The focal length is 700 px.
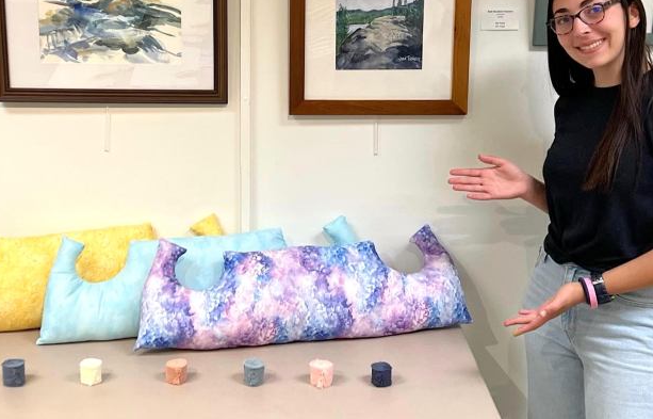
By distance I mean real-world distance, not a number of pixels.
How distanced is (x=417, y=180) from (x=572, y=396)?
66cm

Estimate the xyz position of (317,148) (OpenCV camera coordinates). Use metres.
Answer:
(-0.02, -0.16, 1.88)

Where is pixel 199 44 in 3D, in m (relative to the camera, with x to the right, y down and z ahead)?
(-0.33, -0.43, 1.80)

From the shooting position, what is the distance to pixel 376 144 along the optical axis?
1871 mm

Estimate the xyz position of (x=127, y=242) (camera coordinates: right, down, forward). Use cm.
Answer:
(-52, 9, 182)

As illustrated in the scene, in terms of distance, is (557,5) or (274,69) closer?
(557,5)

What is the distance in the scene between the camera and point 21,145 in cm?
185

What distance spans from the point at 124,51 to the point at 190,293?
0.67 m

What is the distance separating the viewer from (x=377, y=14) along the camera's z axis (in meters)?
1.79

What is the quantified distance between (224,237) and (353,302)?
0.38 m

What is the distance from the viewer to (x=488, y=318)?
6.46 ft

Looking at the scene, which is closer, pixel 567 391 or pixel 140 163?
pixel 567 391

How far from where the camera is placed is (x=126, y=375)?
4.84 ft

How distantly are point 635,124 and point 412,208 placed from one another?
705 millimetres

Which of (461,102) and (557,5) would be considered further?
(461,102)

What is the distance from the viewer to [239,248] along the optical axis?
1760 millimetres

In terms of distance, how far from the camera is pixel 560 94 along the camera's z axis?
61.8 inches

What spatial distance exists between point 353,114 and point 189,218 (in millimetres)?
525

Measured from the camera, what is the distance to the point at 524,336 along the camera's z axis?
185cm

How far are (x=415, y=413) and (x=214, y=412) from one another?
0.38 meters

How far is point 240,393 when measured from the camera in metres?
1.40
